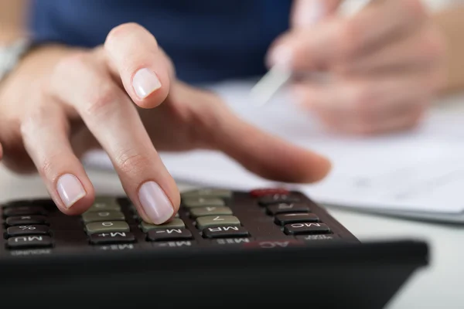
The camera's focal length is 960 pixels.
Depth-wise, of the number key at (107,227) and the gray calculator key at (208,193), the nearer is the number key.
Measured end to end, the gray calculator key at (208,193) is approximately 1.8 centimeters.
In the real world, the longest dimension of the number key at (107,227) is about 1.3 centimeters.
